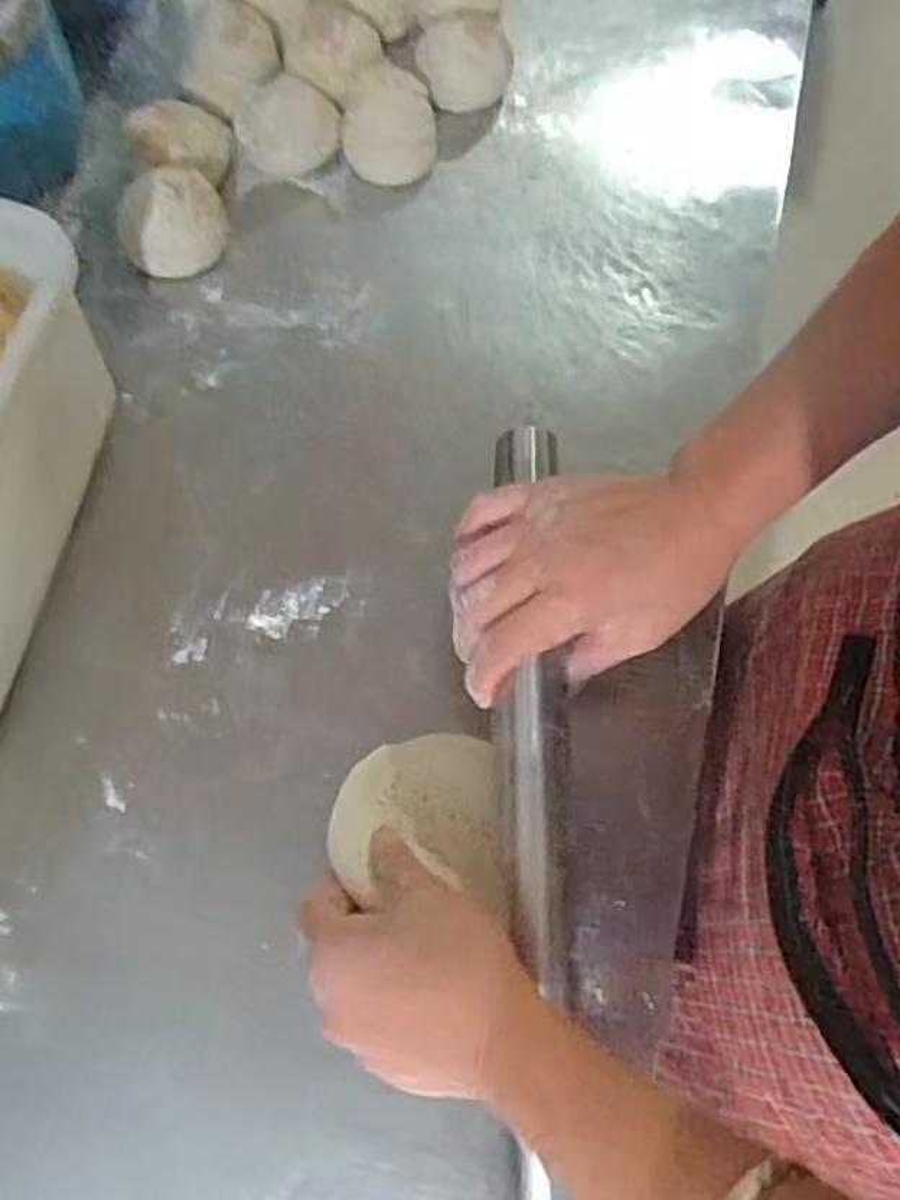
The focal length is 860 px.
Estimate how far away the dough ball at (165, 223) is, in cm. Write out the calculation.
Edge pixels: (172, 165), (172, 281)
Actual size ≈ 7.0 cm
Size in the image = 281 − 165 = 116 px
Distance from the camera = focal length × actual size ÷ size in the image = 860 × 7.0 ÷ 116 = 51.9 cm
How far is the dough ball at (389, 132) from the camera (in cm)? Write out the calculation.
Edge pixels: (387, 61), (387, 188)
Actual size ≈ 8.1 cm
Size in the image = 188 − 61 = 127 px
Distance from the camera = focal length × actual size ÷ size in the image = 860 × 8.1 ÷ 127 = 54.9 cm
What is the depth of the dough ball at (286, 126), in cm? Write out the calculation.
Edge pixels: (233, 126), (340, 126)
Actual size ≈ 6.8 cm
Size in the image = 340 − 233 = 107 px
Distance from the camera = focal length × actual size ÷ size in the image = 860 × 6.8 ÷ 107 = 54.7 cm
